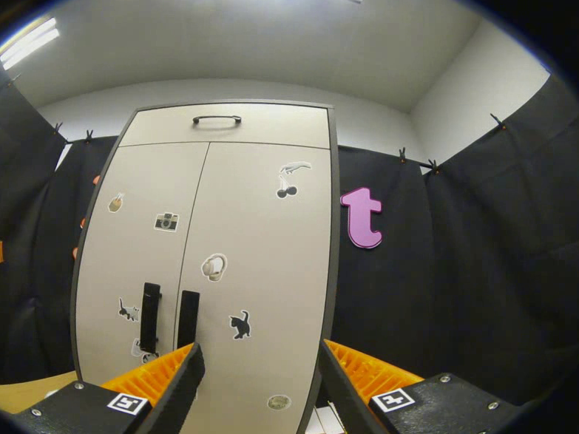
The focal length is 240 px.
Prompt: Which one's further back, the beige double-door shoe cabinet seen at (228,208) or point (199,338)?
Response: The beige double-door shoe cabinet seen at (228,208), it's more distant.

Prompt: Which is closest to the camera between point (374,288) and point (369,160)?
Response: Looks like point (374,288).

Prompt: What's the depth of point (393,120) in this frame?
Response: Roughly 197.8 cm.

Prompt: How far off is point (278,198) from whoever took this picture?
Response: I'd estimate 44.0 cm.

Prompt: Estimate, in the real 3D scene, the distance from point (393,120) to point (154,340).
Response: About 247.8 cm.

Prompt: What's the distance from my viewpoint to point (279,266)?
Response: The camera is 39.0 cm from point (279,266).

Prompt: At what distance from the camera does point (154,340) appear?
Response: About 30.5 cm.

